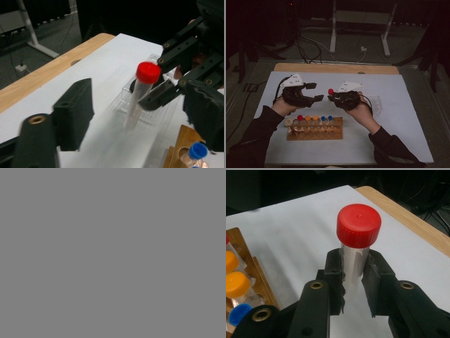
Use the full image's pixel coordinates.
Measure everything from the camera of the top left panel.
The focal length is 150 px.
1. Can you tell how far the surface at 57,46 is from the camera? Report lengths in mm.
approx. 1811 millimeters
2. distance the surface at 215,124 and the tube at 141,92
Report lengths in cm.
approx. 8.4 centimeters
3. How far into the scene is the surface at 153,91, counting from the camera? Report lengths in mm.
approx. 150 millimeters
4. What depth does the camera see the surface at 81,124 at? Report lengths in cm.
approx. 8.0 centimeters
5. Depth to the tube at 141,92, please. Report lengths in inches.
approx. 5.7 inches
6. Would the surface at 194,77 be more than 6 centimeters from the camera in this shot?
yep
